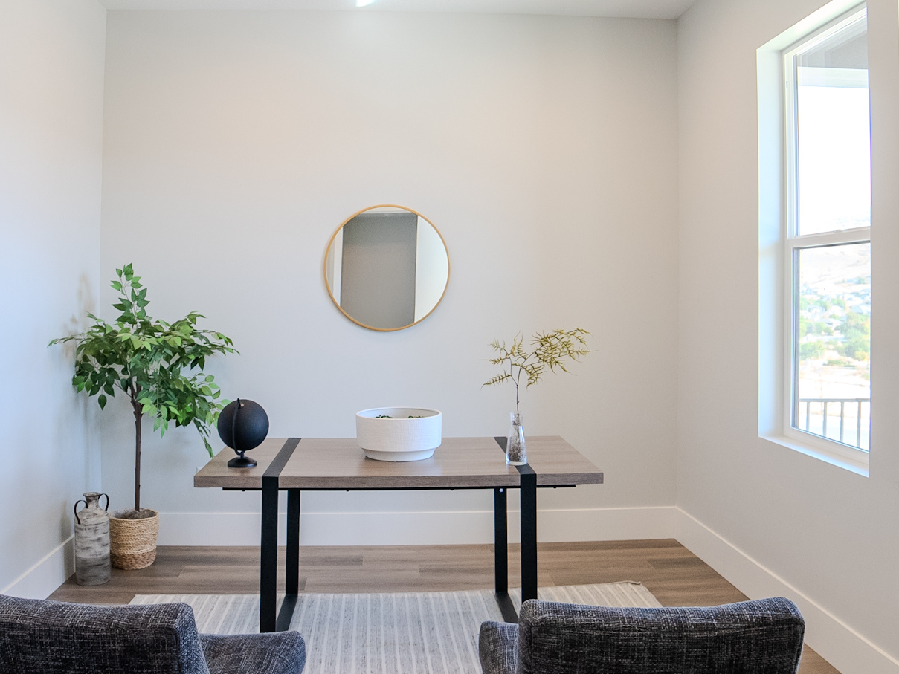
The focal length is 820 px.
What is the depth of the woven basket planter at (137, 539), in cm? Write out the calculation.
Opposite edges: (134, 509), (134, 569)
True span ≈ 28.1 cm
Span in pixels = 569 - 509 = 60 px
Distance = focal length × true span / span in pixels = 820 × 28.1 / 60 = 384.0 cm
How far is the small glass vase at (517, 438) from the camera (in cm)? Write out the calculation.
Opposite edges: (513, 411), (518, 466)
True span ≈ 19.2 cm
Span in pixels = √((518 - 513)² + (466 - 411)²) = 55 px
Distance = focal length × true span / span in pixels = 820 × 19.2 / 55 = 286.3 cm
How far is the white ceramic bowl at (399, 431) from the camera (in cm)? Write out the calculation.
Opposite edges: (356, 434), (441, 434)
True span ≈ 30.0 cm
Span in pixels = 441 - 356 = 85 px
Distance = focal length × true span / span in pixels = 820 × 30.0 / 85 = 289.4 cm
